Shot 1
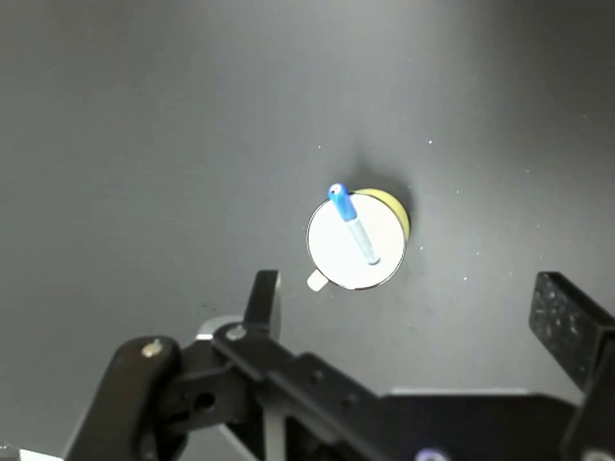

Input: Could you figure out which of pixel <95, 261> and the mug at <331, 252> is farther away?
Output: pixel <95, 261>
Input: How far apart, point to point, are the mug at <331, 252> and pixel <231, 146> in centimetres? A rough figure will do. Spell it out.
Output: twenty centimetres
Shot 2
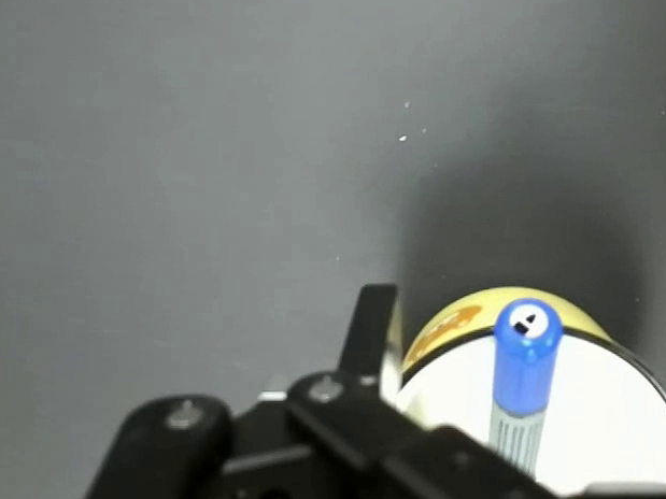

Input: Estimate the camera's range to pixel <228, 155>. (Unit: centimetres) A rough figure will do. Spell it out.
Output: thirty-two centimetres
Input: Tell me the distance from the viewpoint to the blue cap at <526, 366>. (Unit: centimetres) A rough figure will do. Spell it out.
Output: twenty centimetres
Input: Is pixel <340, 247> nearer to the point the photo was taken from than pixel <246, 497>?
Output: no
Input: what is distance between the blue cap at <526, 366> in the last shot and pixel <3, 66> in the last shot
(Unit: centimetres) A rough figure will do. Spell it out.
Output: twenty-four centimetres
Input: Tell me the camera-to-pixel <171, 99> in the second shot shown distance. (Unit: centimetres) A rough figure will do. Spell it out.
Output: thirty-two centimetres
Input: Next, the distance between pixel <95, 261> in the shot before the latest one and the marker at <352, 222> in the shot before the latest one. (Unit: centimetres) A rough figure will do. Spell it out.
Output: forty centimetres
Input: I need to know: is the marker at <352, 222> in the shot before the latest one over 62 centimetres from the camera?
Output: no
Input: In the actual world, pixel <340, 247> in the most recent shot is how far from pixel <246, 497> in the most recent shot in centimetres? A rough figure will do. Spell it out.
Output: twenty centimetres
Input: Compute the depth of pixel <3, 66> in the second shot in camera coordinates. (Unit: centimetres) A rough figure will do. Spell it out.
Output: thirty-two centimetres
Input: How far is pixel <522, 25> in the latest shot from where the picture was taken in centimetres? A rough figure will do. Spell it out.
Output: twenty-nine centimetres
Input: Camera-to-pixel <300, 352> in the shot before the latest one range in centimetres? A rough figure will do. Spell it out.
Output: fifty-nine centimetres
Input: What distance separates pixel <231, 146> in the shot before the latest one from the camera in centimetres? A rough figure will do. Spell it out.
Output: fifty-seven centimetres
